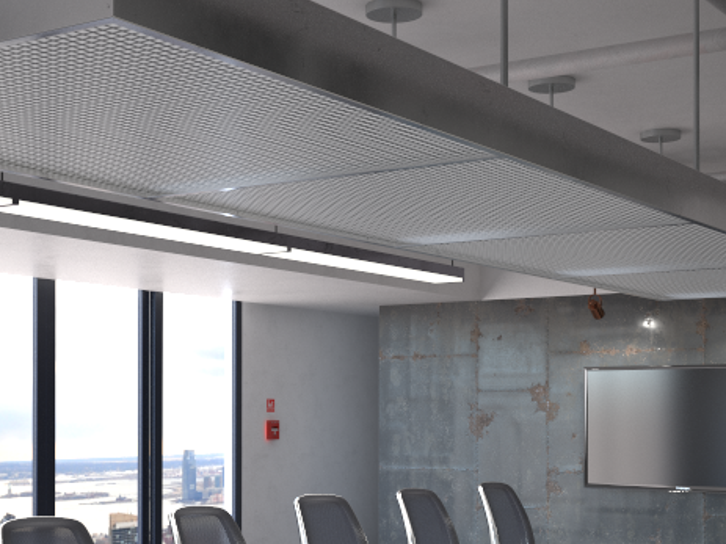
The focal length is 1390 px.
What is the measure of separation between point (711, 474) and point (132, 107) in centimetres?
790

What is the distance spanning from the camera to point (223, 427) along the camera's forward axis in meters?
11.7

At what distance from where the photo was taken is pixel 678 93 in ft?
25.9

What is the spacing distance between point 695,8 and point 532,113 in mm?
1621

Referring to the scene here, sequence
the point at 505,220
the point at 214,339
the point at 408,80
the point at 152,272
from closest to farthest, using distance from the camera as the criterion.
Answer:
the point at 408,80 < the point at 505,220 < the point at 152,272 < the point at 214,339

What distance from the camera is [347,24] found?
3.31 m

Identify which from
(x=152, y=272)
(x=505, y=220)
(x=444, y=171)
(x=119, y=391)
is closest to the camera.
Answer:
(x=444, y=171)

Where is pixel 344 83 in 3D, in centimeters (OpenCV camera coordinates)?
(-5, -43, 328)

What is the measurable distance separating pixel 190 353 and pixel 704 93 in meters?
5.08

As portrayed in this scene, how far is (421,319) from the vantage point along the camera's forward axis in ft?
39.4

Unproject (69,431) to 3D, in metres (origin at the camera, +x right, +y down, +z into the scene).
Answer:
(-2.19, 1.19, 10.23)

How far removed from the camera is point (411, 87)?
11.6 ft

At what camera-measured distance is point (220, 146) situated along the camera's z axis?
3.94 metres

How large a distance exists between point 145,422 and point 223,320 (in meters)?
1.29

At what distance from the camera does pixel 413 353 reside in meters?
12.0

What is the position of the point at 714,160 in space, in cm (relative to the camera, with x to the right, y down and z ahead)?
(244, -76, 993)

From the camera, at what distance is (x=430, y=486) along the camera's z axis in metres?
11.8

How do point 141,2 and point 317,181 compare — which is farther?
point 317,181

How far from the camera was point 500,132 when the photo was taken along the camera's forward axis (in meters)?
3.96

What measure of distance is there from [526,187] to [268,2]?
1.81 metres

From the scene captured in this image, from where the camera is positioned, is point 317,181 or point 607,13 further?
point 607,13

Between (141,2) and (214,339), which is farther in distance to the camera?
(214,339)

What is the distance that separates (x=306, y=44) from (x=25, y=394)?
7248 mm
